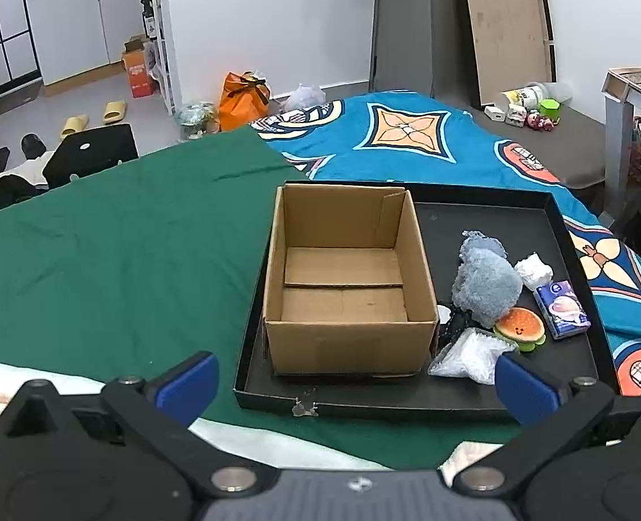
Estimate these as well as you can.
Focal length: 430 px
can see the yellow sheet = no
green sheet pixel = (89, 261)
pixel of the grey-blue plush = (485, 280)
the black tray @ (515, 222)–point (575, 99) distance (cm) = 73
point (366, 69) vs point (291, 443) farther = point (366, 69)
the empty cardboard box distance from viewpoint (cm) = 50
